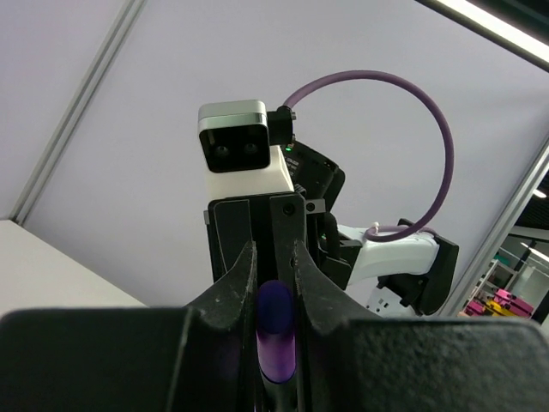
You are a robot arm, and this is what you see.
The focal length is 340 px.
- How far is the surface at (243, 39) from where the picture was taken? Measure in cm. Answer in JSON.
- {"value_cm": 80.5}
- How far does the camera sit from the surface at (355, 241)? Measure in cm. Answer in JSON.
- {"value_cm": 37.5}
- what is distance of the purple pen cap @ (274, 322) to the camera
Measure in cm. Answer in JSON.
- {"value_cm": 10.7}
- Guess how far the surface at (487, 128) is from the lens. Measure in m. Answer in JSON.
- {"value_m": 0.767}
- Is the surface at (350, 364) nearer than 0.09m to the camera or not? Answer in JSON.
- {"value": true}
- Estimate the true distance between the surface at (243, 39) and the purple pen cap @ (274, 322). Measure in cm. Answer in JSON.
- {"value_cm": 83.0}
